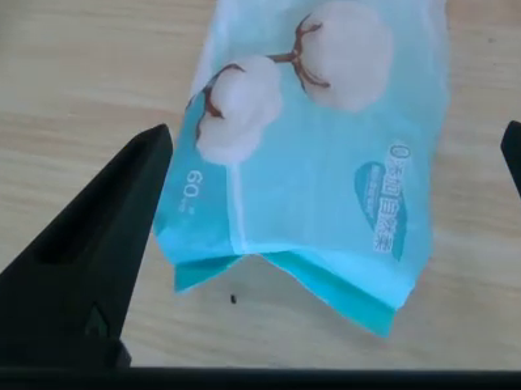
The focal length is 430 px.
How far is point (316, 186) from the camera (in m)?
0.161
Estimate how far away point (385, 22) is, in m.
0.176
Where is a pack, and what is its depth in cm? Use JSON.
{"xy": [310, 115], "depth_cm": 16.7}
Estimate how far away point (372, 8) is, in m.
0.178
